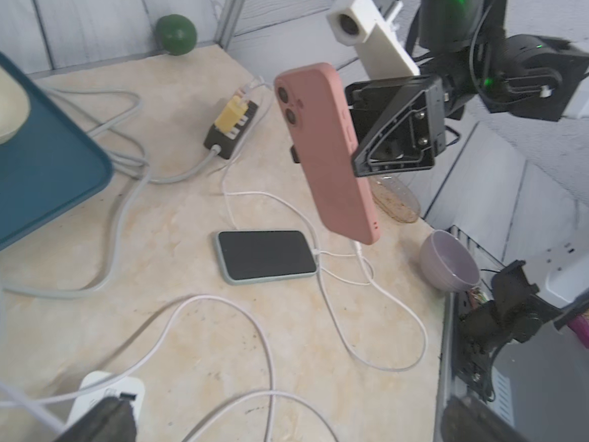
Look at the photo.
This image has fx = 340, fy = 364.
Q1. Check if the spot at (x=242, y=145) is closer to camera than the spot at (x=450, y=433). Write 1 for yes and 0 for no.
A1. 0

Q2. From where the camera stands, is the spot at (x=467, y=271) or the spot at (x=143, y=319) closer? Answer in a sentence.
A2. Between the spot at (x=143, y=319) and the spot at (x=467, y=271), the nearer to the camera turns out to be the spot at (x=143, y=319).

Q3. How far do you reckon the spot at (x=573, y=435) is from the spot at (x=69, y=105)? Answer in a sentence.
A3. A string stretched from the spot at (x=573, y=435) to the spot at (x=69, y=105) would measure 906 millimeters.

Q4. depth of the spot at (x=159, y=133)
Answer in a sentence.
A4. From the viewpoint of this photo, the spot at (x=159, y=133) is 496 millimeters away.

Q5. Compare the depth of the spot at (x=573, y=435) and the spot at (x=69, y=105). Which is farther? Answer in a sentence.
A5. Of the two, the spot at (x=573, y=435) and the spot at (x=69, y=105), the farther is the spot at (x=573, y=435).

